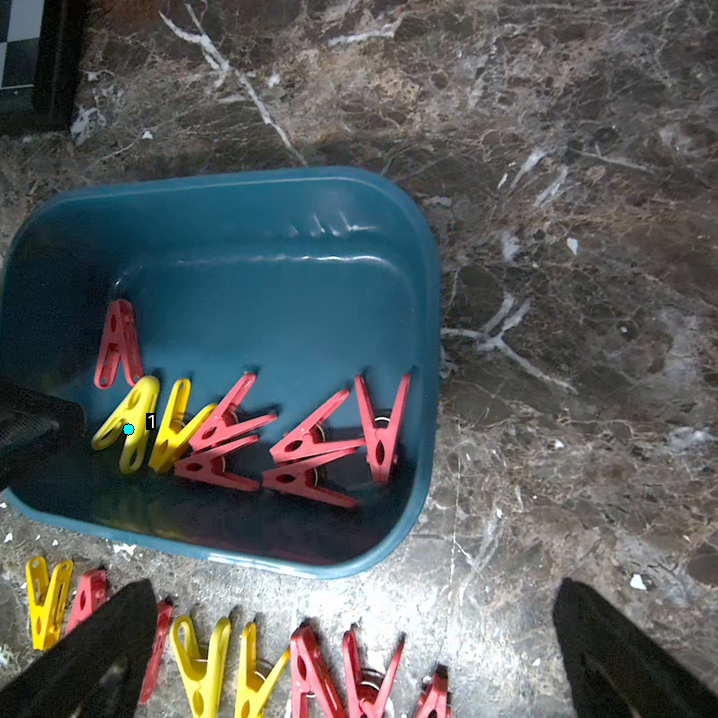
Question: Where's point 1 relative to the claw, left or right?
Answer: The answer is left.

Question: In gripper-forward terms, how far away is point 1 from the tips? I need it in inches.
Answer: 5.9 in in the pointing direction.

